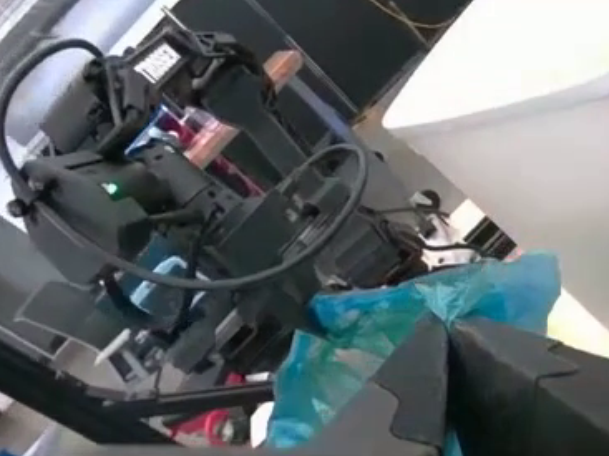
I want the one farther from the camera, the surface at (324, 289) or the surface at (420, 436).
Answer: the surface at (324, 289)
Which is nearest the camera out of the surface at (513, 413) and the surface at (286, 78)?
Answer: the surface at (513, 413)
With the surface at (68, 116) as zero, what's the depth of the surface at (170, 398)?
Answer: 26 centimeters
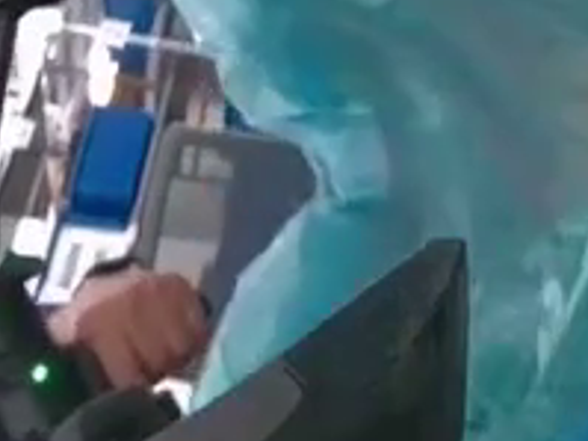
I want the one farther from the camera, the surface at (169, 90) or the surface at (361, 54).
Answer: the surface at (169, 90)
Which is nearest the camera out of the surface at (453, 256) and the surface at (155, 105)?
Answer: the surface at (453, 256)
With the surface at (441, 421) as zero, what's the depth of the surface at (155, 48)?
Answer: 381 centimeters
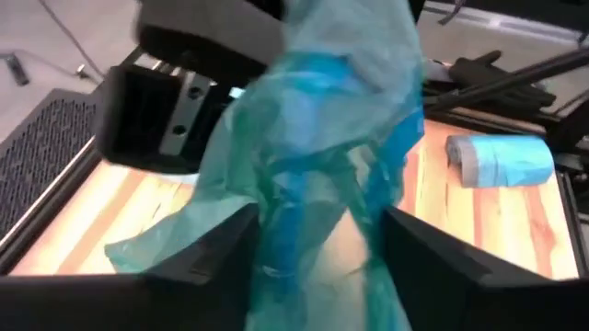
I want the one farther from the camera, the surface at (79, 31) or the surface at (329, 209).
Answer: the surface at (79, 31)
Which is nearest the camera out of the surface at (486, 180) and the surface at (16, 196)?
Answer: the surface at (486, 180)
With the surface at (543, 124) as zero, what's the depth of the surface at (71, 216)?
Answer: -12 centimeters
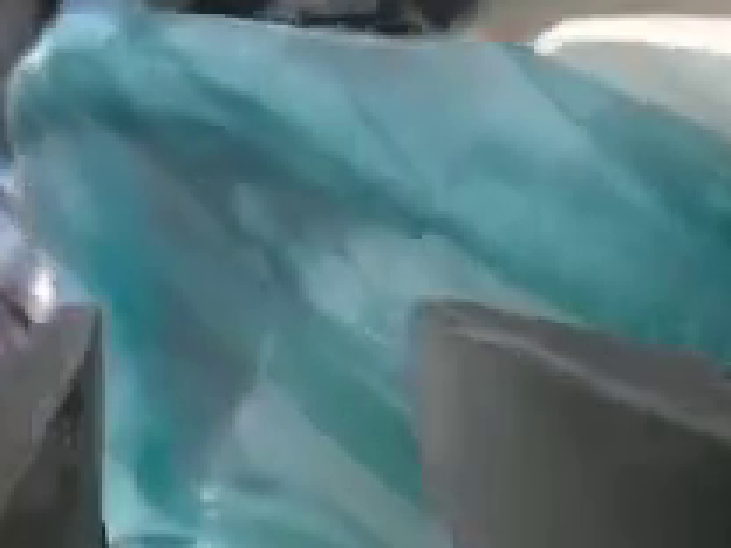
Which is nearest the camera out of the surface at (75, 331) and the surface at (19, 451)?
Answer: the surface at (19, 451)
